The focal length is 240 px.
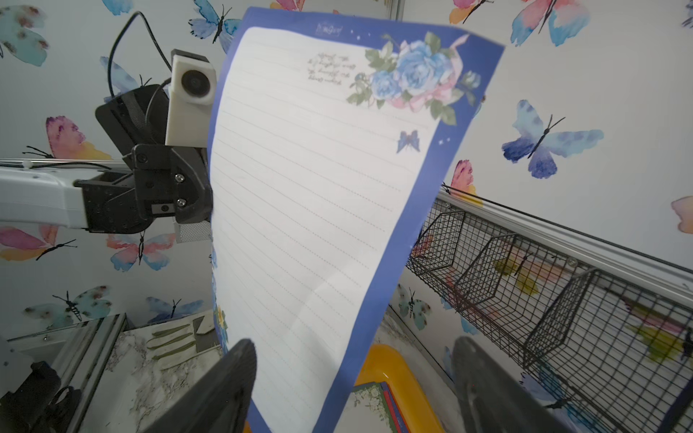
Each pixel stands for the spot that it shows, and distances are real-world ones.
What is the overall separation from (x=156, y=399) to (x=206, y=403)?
62.0cm

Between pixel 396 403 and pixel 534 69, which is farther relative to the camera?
pixel 396 403

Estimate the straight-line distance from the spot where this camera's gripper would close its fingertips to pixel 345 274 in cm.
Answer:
2.8

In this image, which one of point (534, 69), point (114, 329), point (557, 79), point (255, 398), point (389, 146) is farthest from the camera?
point (114, 329)

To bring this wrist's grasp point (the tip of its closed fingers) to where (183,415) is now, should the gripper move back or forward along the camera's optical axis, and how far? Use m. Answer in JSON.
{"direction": "back", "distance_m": 0.035}

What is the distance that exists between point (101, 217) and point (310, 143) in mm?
286

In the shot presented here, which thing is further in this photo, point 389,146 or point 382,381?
point 382,381

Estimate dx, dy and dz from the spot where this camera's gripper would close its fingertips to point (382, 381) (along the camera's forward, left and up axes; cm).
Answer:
(45.7, -7.7, -30.4)

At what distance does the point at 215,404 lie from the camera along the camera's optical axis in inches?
2.72

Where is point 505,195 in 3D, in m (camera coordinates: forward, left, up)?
(0.460, -0.298, 0.035)

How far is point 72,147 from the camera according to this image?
0.506 m

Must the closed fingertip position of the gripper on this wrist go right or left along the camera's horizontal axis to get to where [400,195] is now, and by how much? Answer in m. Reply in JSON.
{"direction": "right", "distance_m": 0.019}

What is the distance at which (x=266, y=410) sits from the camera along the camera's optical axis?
0.145 metres

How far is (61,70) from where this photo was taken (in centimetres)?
46.8

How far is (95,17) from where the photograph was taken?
1.533 feet

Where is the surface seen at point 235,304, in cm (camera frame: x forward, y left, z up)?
(16.0, 7.4, -5.5)

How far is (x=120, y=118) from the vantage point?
0.780 feet

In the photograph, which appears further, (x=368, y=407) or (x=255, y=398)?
(x=368, y=407)

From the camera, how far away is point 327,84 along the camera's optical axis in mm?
108

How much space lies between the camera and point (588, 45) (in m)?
0.349

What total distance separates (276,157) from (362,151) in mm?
53

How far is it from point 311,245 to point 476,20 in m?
0.607

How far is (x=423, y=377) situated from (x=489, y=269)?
11.59 inches

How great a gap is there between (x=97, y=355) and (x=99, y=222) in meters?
0.511

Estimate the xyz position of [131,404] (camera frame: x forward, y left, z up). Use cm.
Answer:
(47.2, 42.3, -34.4)

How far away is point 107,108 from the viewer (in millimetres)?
234

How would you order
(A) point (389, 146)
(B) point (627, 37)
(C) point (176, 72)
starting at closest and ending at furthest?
(A) point (389, 146) → (C) point (176, 72) → (B) point (627, 37)
